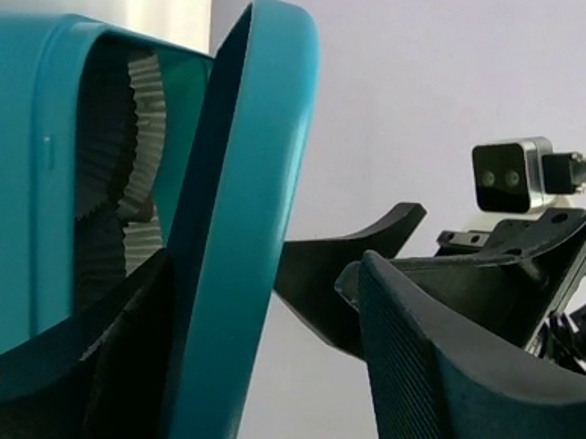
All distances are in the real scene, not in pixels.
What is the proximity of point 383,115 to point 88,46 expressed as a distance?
0.573 meters

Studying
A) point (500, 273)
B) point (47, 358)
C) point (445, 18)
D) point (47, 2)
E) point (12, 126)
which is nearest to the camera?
point (47, 358)

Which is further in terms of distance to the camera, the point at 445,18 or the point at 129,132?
the point at 445,18

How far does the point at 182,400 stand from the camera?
0.097 metres

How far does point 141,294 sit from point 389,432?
0.174 ft

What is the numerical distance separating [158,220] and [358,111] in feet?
1.370

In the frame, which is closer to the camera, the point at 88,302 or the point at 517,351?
the point at 517,351

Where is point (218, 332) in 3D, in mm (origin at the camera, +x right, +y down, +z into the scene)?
(-12, 18, 96)

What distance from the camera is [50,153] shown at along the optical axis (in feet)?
0.382

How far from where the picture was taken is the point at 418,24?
0.648 meters

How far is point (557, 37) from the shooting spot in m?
0.644

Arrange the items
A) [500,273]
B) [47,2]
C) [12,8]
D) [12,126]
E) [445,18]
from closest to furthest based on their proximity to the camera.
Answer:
[12,126], [12,8], [47,2], [500,273], [445,18]

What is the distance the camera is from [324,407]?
739mm

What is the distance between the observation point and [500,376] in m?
0.079

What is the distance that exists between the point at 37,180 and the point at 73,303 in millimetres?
27

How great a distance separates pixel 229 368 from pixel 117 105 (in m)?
0.160

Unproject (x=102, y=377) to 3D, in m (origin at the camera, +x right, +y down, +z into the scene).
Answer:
(-0.027, 0.022, 0.083)

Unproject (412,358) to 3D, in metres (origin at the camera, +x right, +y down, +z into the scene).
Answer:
(0.019, 0.021, 0.094)

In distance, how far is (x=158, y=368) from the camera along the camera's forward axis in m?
0.121

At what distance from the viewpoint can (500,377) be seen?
7.8 cm

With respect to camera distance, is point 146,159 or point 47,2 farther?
point 146,159

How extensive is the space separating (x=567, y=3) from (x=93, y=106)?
59.2 cm

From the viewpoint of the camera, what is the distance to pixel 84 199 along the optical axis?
21.3cm
